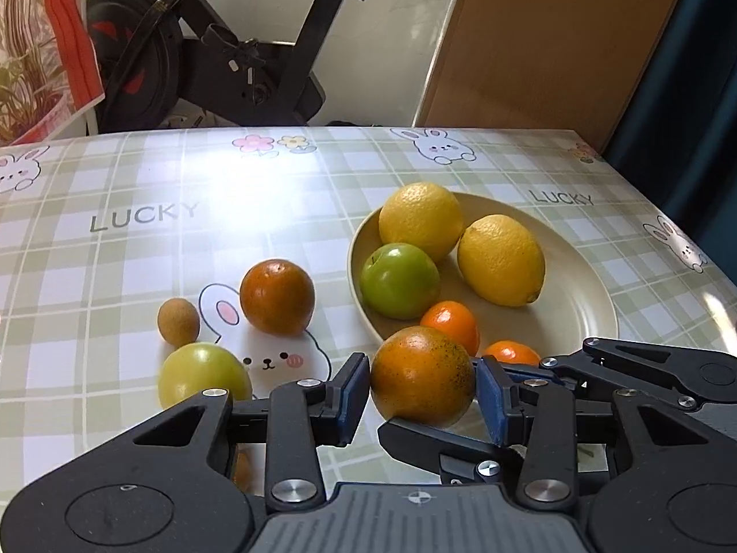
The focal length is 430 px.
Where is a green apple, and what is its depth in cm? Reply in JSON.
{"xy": [399, 279], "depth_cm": 24.4}
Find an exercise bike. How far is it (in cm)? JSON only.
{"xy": [228, 46], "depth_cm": 69.1}
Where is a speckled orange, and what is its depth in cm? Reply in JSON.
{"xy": [421, 374], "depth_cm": 13.7}
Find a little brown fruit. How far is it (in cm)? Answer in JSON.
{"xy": [178, 323], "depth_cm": 20.3}
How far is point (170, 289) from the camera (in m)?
0.238
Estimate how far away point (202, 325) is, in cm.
22.8
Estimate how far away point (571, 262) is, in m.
0.332
